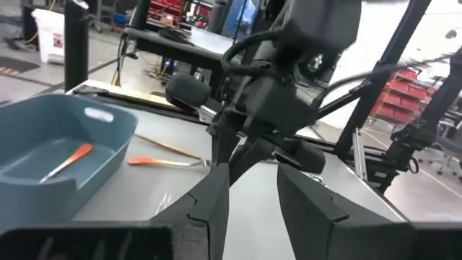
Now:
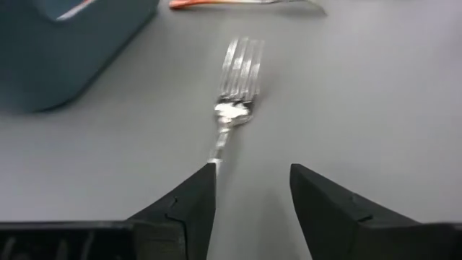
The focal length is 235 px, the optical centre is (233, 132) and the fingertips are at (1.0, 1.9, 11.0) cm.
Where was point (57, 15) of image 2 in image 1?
[79, 185]
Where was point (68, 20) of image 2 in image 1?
[83, 186]
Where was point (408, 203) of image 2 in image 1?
out of view
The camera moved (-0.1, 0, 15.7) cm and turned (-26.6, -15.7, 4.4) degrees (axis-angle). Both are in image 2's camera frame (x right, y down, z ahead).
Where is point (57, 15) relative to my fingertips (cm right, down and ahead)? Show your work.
Same point in image 1: (79, 185)
Lens distortion: small
With the camera's turn undone = (79, 185) rotated by (26.6, 15.7, -4.4) degrees = (160, 82)
Disparity in x = 160 - 57 = 103 px
Pixels from centre = 160 - 233 = -73 px
Depth = (focal length * move right - pixels from centre * move ahead) / disparity = (235 * (-0.1) - (-73) * 15.7) / 103 = (-23.5 - (-1146.1)) / 103 = 1122.6 / 103 = 10.9 cm
Right of the camera: about -8.3 cm
Down from the camera: about -5.5 cm
From the fingertips = (right, down, depth) - fingertips = (-8.3, -5.5, 10.9) - (1.0, 1.9, 11.0) = (-9.3, -7.4, -0.1) cm
Is that point where the fingertips would close? no
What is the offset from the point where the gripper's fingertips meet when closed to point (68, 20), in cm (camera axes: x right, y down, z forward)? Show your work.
Same point in image 1: (83, 186)
Lens distortion: small
With the camera's turn undone = (83, 186) rotated by (26.6, 15.7, -4.4) degrees = (163, 82)
Disparity in x = 163 - 68 = 95 px
Pixels from centre = 163 - 233 = -70 px
Depth = (focal length * move right - pixels from centre * move ahead) / disparity = (235 * (-0.1) - (-70) * 15.7) / 95 = (-23.5 - (-1099)) / 95 = 1075.5 / 95 = 11.3 cm
Right of the camera = (x - centre x) * depth / focal length = (68 - 233) * 11.3 / 235 = -7.9 cm
Down from the camera = (y - centre y) * depth / focal length = (20 - 132) * 11.3 / 235 = -5.4 cm
From the fingertips = (right, down, depth) - fingertips = (-7.9, -5.4, 11.3) - (1.0, 1.9, 11.0) = (-8.9, -7.3, 0.3) cm
Is that point where the fingertips would close? no
